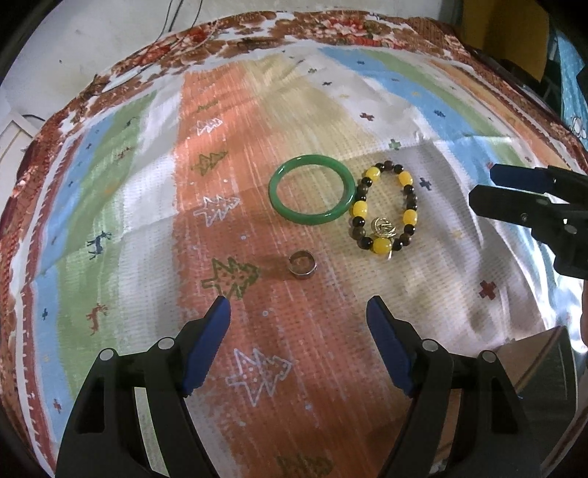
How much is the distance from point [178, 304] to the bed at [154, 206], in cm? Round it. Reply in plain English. It's about 11 centimeters.
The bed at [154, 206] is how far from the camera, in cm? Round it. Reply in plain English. Depth: 19 centimeters.
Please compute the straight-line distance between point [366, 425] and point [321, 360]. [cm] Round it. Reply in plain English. roughly 6 centimeters
